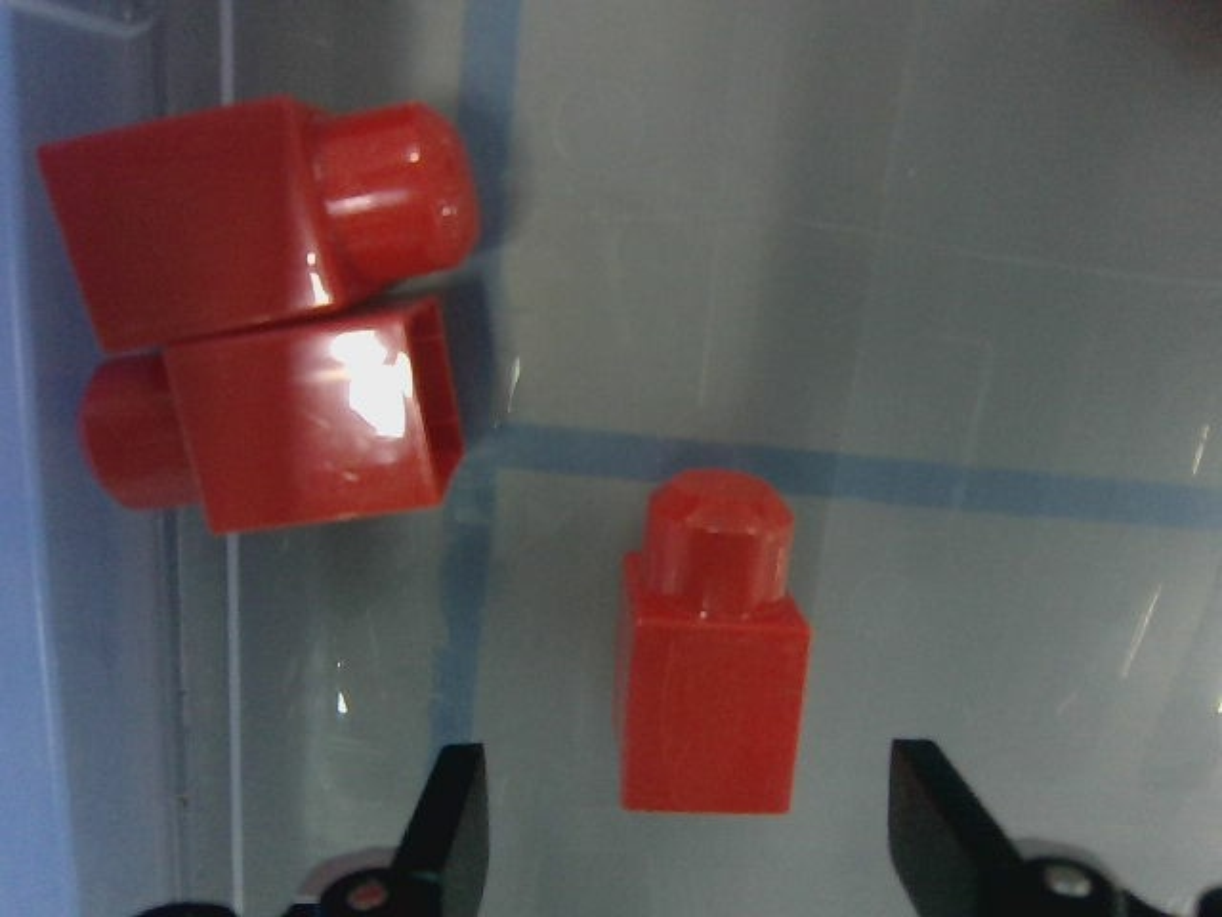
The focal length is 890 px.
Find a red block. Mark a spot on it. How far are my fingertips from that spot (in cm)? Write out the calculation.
Where the fingertips would meet: at (684, 779), depth: about 16.0 cm
Red block: at (711, 658), depth: about 15.0 cm
Ahead = object depth - fingertip depth = 15.0 - 16.0 = -1.0 cm
Right of the fingertips: about 0.4 cm
Down from the fingertips: about -2.4 cm
Total distance = sqrt(ahead^2 + right^2 + down^2) = sqrt((-1.0)^2 + 0.4^2 + (-2.4)^2) = 2.6 cm
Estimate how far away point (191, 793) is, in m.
0.195
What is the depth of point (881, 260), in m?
0.174
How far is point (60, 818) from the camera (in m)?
0.161
